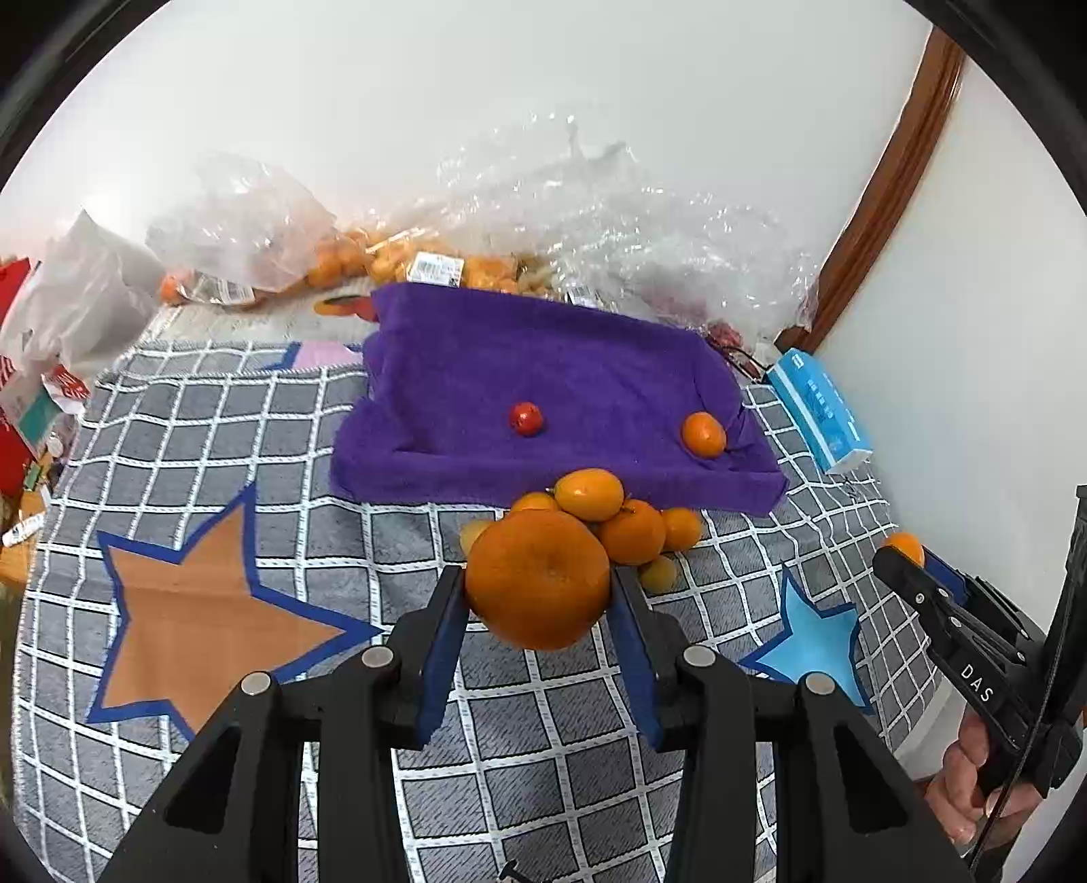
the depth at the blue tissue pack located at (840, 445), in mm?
388mm
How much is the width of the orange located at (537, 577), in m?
0.038m
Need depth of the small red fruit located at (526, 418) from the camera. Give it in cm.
29.8cm
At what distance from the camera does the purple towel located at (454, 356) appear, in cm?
34.1cm
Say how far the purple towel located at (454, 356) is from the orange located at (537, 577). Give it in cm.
27.7cm
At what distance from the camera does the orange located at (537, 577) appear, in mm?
102mm
